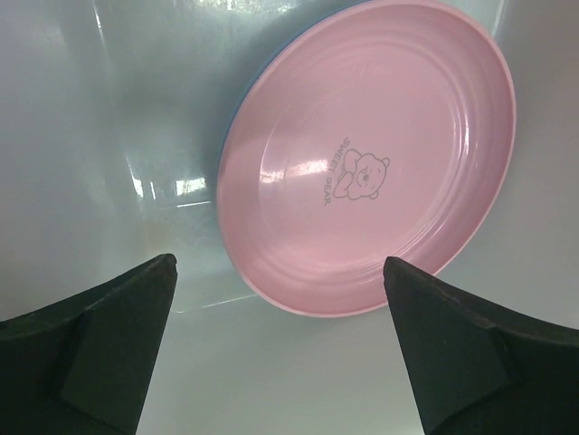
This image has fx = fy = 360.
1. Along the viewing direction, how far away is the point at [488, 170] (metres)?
I'd estimate 0.244 metres.
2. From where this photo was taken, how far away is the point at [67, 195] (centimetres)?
It's about 20.2 centimetres away.
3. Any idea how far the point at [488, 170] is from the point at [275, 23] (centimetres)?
My estimate is 17.2 centimetres.
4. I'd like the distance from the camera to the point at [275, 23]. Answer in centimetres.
Roughly 18.9 centimetres from the viewpoint.
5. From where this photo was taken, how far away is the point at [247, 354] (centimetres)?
About 23.9 centimetres from the camera.
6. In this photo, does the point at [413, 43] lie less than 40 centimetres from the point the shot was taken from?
yes
